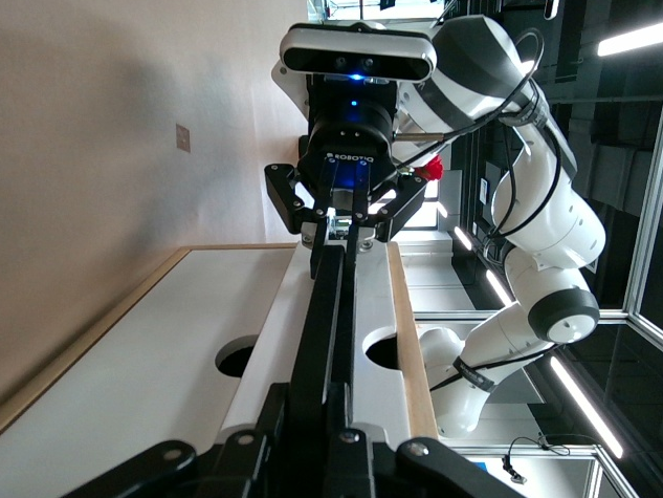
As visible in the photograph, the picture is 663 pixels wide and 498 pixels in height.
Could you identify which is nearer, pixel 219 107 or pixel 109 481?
pixel 109 481

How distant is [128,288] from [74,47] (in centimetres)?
16.4

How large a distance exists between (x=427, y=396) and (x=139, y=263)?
0.242 meters

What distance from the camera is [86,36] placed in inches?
10.45

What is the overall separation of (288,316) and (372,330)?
5.2cm

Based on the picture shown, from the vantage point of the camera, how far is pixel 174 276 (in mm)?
339

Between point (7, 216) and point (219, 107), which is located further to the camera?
point (219, 107)

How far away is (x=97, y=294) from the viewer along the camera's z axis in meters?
0.271

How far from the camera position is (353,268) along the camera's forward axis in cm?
25.8

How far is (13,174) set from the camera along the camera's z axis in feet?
0.682

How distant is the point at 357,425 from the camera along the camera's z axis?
7.10 inches

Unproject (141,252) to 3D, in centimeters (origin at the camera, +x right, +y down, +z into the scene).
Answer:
(-15.2, 0.3, 32.6)

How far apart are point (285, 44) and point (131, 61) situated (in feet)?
0.406

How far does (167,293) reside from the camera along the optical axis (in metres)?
0.315

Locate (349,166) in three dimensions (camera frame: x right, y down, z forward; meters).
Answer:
(0.014, -0.063, 0.311)

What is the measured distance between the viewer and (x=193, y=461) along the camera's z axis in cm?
11.0

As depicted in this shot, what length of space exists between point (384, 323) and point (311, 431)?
4.97 inches

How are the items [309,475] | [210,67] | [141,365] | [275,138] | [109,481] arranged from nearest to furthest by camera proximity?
[109,481]
[309,475]
[141,365]
[210,67]
[275,138]

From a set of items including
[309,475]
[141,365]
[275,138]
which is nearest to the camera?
[309,475]

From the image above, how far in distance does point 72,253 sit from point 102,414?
0.335ft

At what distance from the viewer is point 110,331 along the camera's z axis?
26.6 centimetres

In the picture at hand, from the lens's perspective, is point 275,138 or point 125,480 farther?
point 275,138

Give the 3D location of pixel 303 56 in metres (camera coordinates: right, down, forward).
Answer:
(-0.021, -0.141, 0.298)
